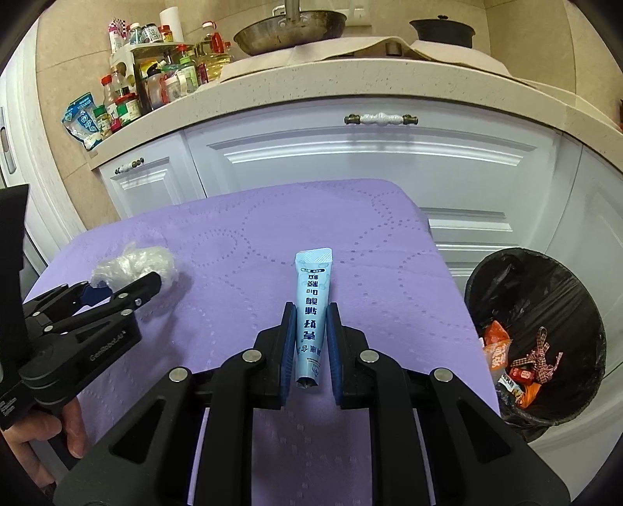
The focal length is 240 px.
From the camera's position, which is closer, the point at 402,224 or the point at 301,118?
the point at 402,224

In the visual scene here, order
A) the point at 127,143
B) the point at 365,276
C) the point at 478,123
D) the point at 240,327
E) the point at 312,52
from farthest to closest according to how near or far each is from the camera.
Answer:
1. the point at 127,143
2. the point at 312,52
3. the point at 478,123
4. the point at 365,276
5. the point at 240,327

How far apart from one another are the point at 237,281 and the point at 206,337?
5.8cm

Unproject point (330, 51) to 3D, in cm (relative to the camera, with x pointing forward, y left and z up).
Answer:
(32.2, -3.3, 36.2)

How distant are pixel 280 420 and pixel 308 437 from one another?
0.063ft

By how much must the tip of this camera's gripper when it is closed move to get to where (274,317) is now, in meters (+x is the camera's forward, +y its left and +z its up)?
(0.040, 0.029, -0.012)

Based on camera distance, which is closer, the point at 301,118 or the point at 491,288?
the point at 491,288

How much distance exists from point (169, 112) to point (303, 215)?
0.381m

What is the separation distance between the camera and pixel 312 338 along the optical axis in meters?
0.107

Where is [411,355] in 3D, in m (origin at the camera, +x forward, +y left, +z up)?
(0.133, -0.063, -0.066)

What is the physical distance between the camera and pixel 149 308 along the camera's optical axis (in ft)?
0.623

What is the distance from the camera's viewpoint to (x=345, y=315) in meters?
0.164

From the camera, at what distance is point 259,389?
0.065 meters

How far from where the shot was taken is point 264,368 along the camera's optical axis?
0.243 feet

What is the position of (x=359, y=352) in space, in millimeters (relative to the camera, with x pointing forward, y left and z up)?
(80, -17, -36)

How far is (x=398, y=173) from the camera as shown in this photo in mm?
407

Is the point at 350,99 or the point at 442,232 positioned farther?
the point at 442,232

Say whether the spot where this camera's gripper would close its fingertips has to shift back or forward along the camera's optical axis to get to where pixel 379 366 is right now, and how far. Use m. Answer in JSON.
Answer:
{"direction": "back", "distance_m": 0.058}

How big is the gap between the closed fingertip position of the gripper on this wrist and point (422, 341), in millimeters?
76

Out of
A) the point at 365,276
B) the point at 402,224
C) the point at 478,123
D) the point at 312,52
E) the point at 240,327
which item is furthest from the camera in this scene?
the point at 312,52

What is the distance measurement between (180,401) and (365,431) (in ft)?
0.328

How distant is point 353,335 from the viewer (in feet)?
0.310

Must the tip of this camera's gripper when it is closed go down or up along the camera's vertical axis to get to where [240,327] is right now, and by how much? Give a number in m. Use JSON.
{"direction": "down", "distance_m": 0.020}

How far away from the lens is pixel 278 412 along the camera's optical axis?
0.115 metres

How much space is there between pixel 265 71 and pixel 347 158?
8.35 inches

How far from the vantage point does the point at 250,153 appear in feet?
1.420

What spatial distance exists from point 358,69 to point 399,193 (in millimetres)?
204
